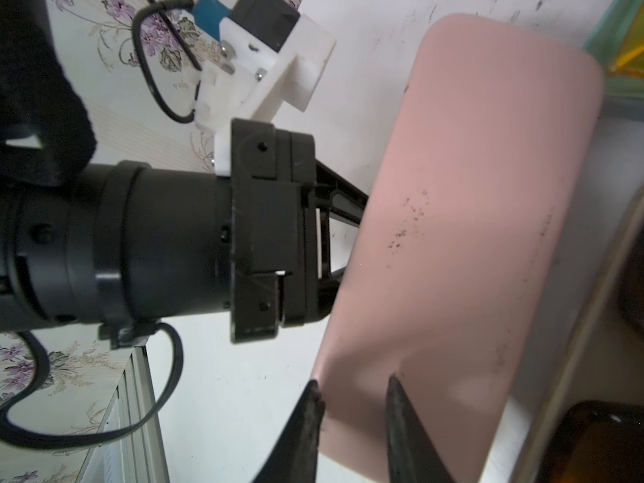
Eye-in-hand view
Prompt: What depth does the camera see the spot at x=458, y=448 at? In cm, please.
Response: 8.3

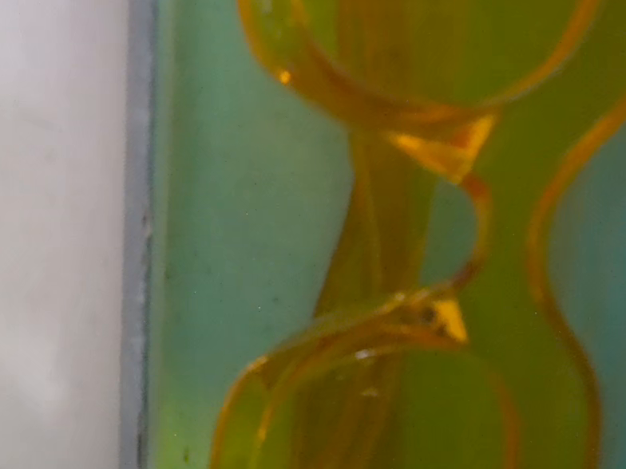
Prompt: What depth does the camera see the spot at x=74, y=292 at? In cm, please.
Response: 7.5

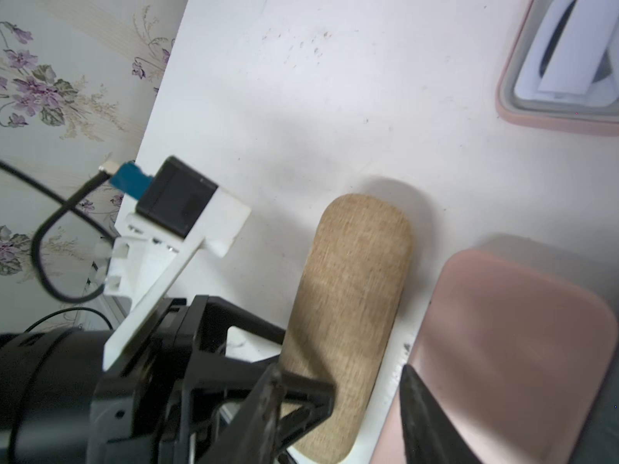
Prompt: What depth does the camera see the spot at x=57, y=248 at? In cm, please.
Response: 44.0

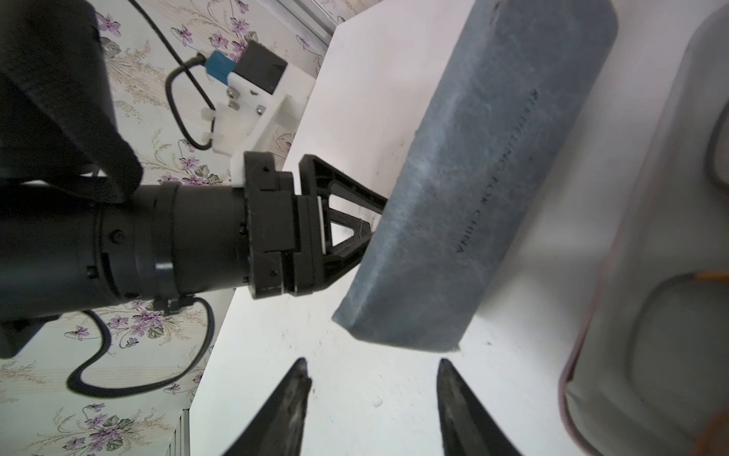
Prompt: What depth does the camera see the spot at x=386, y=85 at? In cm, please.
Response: 26.5

